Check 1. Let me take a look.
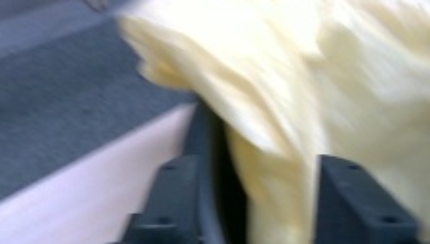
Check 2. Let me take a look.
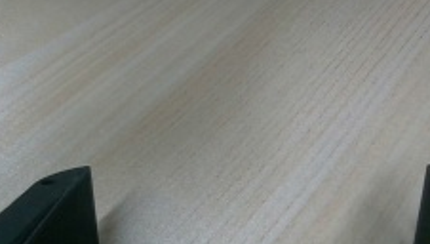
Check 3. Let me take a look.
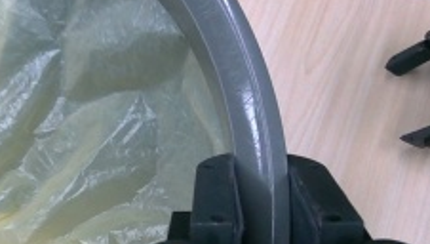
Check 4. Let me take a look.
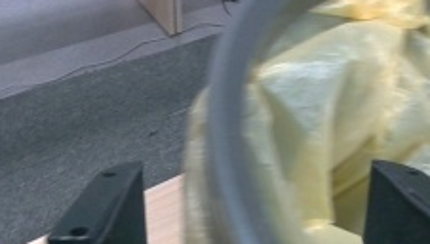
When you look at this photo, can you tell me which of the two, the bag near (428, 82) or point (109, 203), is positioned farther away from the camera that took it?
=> The bag near (428, 82) is farther.
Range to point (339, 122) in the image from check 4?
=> That's 181 millimeters.
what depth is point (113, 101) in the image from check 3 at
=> Somewhere near 155 millimeters.
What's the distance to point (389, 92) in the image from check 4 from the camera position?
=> 206 millimeters from the camera.
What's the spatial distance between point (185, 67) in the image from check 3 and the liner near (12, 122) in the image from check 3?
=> ~74 millimeters
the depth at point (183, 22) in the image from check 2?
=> Estimated at 147 millimeters.
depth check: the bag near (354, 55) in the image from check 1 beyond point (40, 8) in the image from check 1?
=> no
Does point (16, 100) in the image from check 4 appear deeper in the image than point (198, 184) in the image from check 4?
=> yes
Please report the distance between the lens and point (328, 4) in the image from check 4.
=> Around 195 millimeters.
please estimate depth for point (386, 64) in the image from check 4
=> About 196 millimeters from the camera.
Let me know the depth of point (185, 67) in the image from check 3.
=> Estimated at 141 millimeters.
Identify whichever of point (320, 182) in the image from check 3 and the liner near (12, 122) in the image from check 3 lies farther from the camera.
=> The more distant is the liner near (12, 122) in the image from check 3.
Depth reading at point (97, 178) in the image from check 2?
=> 113 millimeters or so.
